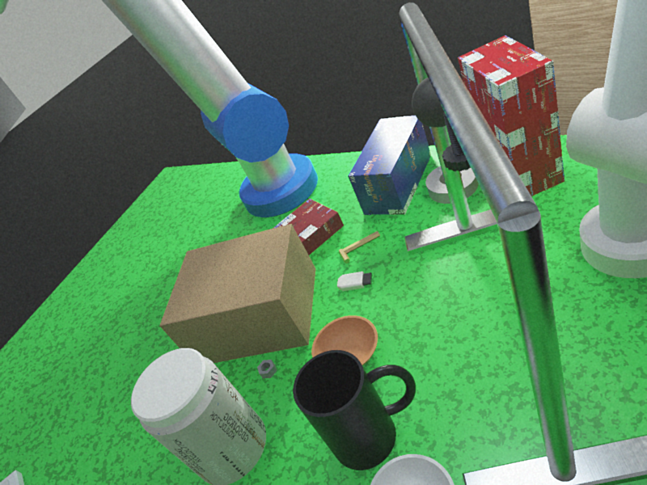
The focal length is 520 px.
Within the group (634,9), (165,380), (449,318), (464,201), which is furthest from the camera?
(464,201)

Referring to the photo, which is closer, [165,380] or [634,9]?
[634,9]

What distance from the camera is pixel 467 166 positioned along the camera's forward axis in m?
0.395

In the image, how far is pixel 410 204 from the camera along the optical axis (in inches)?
30.10

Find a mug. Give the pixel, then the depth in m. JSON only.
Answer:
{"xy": [360, 419], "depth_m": 0.453}

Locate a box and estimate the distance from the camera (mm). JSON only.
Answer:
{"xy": [518, 107], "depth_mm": 601}

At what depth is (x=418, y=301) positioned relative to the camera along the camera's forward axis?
62.6 centimetres

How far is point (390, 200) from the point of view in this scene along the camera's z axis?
29.16 inches

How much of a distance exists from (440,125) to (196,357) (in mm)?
317

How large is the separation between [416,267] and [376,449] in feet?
0.827

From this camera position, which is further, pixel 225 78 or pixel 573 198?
pixel 225 78

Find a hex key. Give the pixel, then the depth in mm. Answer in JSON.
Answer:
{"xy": [357, 246], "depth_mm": 732}

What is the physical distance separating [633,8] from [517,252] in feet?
0.940

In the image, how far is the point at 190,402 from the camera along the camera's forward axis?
0.465m

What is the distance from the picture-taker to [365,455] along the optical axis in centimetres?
48.2

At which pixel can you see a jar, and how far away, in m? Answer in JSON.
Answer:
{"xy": [199, 416], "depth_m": 0.471}

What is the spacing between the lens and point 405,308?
62.5cm

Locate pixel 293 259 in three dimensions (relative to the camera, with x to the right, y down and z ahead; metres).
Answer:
(-0.038, 0.022, 0.657)

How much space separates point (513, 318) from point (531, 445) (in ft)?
0.463

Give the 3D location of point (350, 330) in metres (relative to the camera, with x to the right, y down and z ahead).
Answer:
(0.032, 0.105, 0.622)

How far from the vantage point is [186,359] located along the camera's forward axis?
502mm
